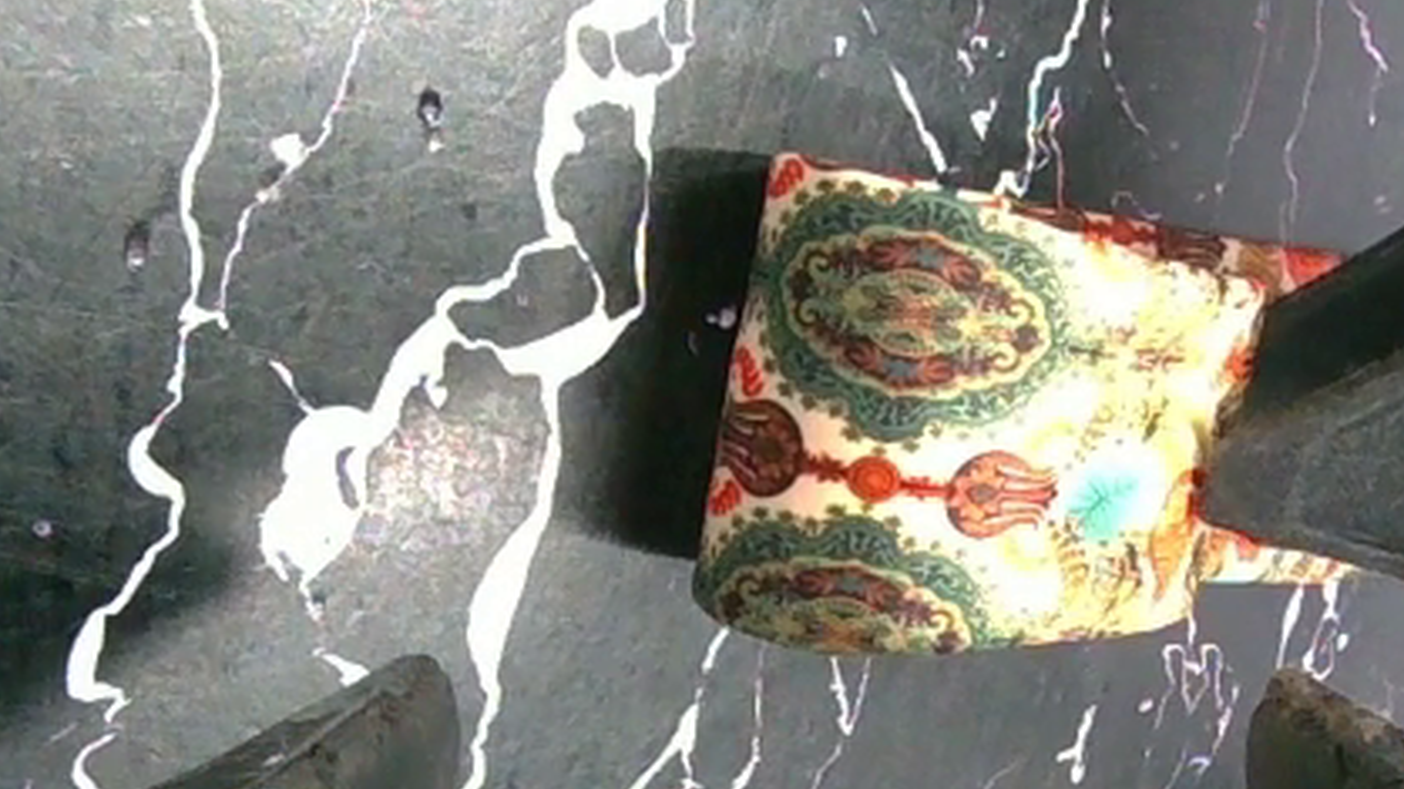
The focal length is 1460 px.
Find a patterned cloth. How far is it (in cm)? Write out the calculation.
Location: (989, 367)
Opposite edges: (1002, 647), (1082, 214)
Span in pixels = √((1082 - 1002)² + (647 - 214)²) = 440 px
True span ≈ 5.5 cm
Depth = focal length · true span / span in pixels = 1460 · 5.5 / 440 = 18.2 cm
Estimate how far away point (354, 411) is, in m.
0.164
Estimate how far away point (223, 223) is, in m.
0.149
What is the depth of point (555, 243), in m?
0.175
